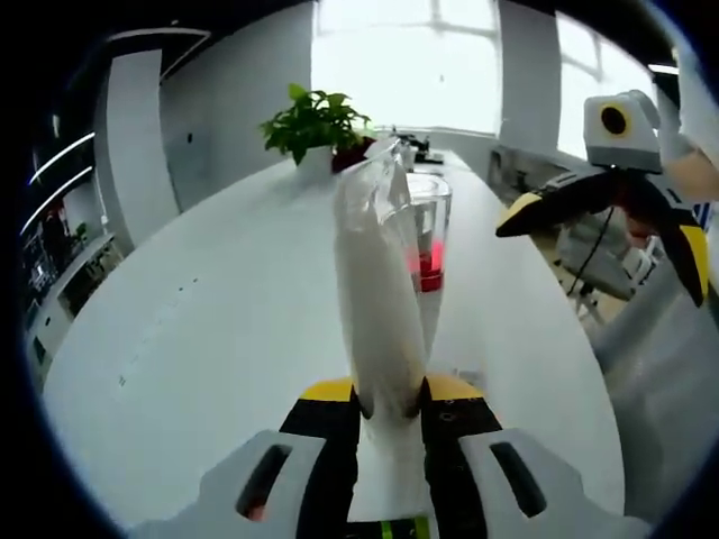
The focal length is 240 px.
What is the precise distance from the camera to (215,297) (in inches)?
11.38

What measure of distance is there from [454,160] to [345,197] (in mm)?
1276

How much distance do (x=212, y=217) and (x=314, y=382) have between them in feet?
2.225

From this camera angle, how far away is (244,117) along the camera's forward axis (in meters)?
1.695

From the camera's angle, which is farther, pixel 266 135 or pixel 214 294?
pixel 266 135

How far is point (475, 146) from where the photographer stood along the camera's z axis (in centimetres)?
178.6

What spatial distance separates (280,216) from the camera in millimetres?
521

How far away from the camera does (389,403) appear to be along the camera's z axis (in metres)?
0.083

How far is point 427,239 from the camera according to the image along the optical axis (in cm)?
10.6

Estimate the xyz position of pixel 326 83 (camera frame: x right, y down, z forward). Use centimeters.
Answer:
(-50.9, -171.9, 155.3)

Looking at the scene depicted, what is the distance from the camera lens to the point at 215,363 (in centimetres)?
20.1

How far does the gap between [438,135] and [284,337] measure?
82.43 inches

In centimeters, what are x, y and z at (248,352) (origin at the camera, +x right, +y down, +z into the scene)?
(-14.5, 8.1, 21.8)

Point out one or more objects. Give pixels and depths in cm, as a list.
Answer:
- white tube (376, 293): 6.5 cm

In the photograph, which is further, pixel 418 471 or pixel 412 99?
pixel 412 99

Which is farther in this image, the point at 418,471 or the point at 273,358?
the point at 273,358

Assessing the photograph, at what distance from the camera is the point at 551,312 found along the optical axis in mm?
247

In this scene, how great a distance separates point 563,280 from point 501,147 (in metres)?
1.187
